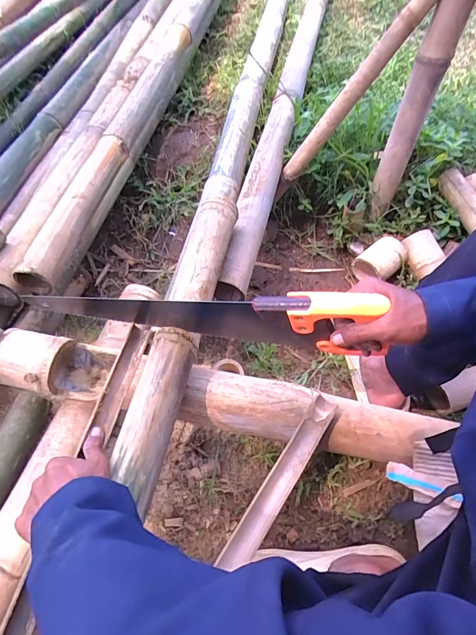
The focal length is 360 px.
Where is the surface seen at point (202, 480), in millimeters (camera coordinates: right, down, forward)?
(-59, 274, 606)

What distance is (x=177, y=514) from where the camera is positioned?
22.64 inches

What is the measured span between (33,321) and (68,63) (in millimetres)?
825

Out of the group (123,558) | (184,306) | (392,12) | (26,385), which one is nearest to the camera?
(123,558)

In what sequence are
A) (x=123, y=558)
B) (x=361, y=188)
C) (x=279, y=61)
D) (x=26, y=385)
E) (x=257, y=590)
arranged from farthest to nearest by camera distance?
(x=279, y=61)
(x=361, y=188)
(x=26, y=385)
(x=123, y=558)
(x=257, y=590)

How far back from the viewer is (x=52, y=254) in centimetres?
62.4

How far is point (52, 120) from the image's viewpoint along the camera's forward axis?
0.955 metres

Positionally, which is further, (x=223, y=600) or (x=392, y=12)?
(x=392, y=12)

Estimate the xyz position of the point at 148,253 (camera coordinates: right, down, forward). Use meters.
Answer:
(-0.220, -0.156, 0.887)

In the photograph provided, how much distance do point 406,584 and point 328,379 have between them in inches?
17.31

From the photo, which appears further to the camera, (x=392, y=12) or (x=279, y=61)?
(x=392, y=12)

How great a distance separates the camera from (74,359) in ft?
2.004

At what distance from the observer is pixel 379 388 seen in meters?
0.624

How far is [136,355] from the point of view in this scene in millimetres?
514

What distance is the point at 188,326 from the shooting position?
1.666ft

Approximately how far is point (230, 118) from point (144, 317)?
67.6 centimetres

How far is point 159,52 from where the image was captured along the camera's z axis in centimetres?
92.7

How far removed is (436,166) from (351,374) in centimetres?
52.5

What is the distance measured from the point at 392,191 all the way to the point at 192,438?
0.695m

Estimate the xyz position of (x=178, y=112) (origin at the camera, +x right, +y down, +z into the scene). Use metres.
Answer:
(-0.169, -0.583, 1.026)

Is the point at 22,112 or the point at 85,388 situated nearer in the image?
the point at 85,388

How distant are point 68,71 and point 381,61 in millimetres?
904

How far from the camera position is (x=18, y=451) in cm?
58.0
